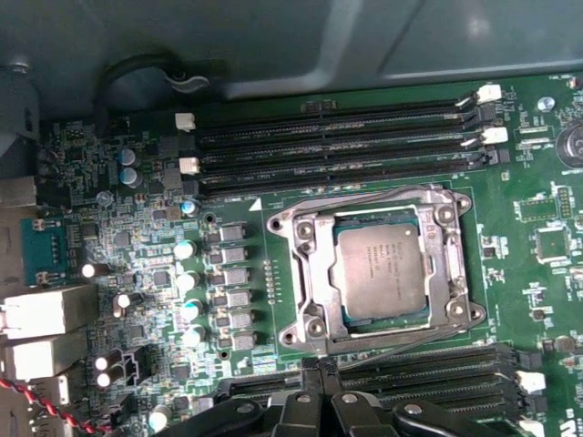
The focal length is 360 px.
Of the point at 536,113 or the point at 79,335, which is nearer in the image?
the point at 79,335

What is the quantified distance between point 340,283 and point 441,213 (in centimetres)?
6.0

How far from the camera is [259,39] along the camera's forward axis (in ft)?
0.454

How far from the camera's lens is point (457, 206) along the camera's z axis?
7.14 inches

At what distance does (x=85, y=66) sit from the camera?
0.137 meters

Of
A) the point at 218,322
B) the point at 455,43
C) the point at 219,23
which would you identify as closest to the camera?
the point at 219,23

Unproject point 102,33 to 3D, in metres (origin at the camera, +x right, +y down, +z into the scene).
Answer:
(-0.064, -0.064, 0.120)

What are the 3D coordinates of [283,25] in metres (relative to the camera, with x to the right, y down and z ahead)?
(-0.003, -0.072, 0.131)

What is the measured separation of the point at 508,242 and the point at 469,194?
0.032 m

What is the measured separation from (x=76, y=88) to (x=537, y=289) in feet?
0.778

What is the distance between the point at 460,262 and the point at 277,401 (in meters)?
0.114

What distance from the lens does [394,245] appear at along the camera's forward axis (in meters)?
0.171

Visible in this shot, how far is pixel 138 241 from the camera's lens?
0.175 metres

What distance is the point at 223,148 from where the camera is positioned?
17.6cm

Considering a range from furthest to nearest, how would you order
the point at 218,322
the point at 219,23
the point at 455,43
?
1. the point at 218,322
2. the point at 455,43
3. the point at 219,23

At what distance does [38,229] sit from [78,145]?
45 millimetres

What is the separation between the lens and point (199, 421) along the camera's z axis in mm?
95

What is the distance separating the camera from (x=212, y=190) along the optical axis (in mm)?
175

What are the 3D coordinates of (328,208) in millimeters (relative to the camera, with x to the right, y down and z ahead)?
(18, -7, 177)

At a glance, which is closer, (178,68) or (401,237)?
(178,68)

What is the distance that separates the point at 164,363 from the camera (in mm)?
173
